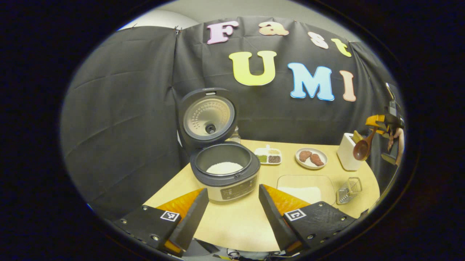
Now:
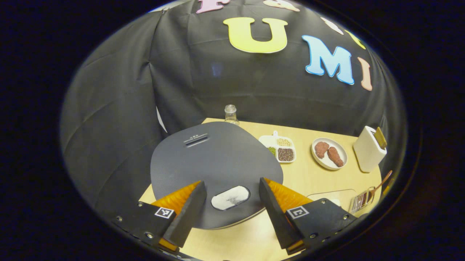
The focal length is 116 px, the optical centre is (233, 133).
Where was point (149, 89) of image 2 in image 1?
[171, 109]
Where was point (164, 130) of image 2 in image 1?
[180, 145]
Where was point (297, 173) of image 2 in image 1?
[283, 171]
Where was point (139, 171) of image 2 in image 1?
[154, 174]
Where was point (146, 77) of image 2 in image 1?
[170, 100]
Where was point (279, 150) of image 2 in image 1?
[270, 157]
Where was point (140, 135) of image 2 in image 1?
[160, 144]
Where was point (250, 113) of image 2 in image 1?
[250, 133]
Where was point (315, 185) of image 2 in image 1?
[298, 179]
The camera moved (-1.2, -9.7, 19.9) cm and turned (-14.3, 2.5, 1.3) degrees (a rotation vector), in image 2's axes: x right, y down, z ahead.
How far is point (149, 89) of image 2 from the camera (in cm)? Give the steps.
Match in image 1: (171, 109)
Lens distortion: too large to triangulate
Depth ≈ 56.1 cm
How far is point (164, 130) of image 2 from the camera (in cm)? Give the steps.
Match in image 1: (180, 145)
Lens distortion: too large to triangulate
Depth ≈ 77.9 cm
